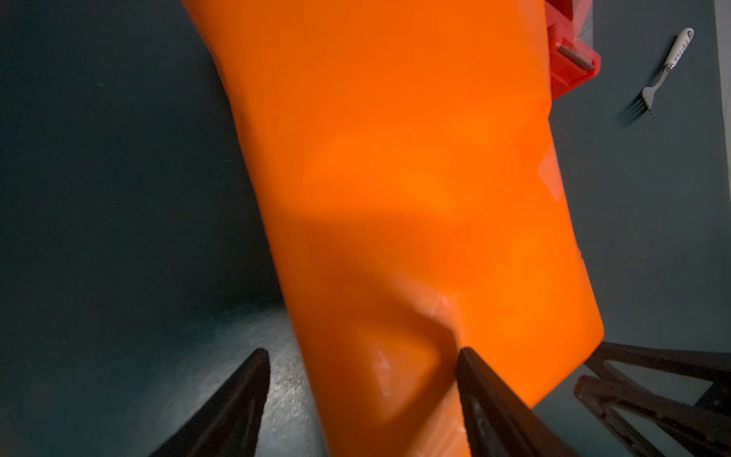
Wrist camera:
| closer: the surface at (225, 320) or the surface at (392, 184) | the surface at (392, 184) |
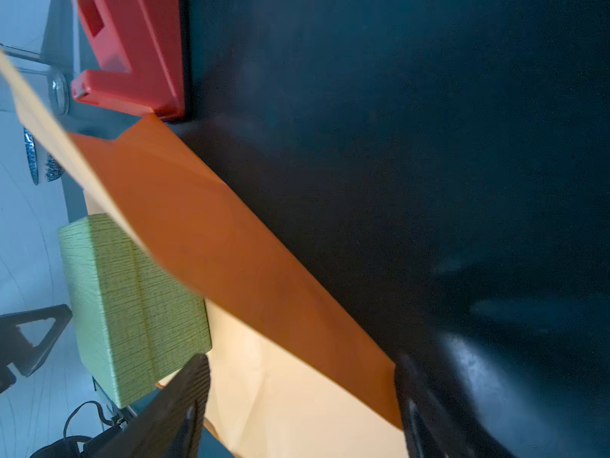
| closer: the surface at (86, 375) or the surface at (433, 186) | the surface at (433, 186) |
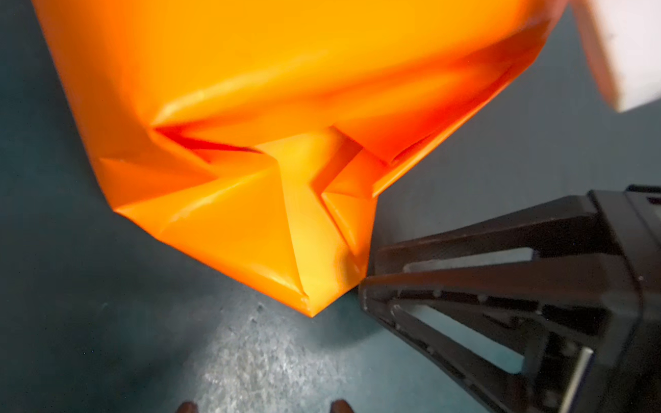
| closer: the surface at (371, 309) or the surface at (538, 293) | the surface at (538, 293) |
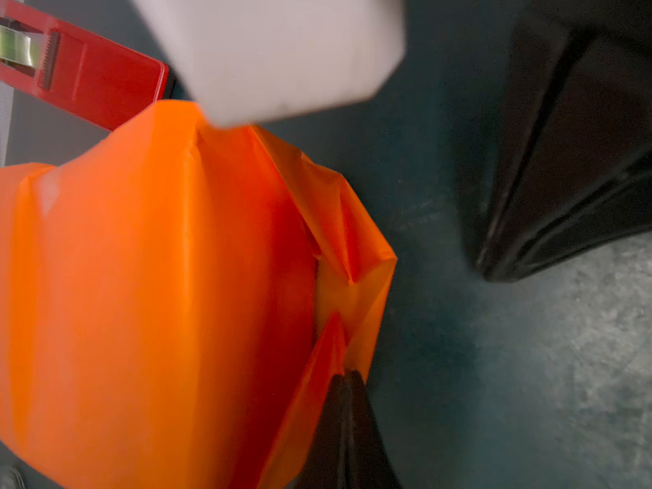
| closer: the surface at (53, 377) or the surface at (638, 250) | the surface at (638, 250) |
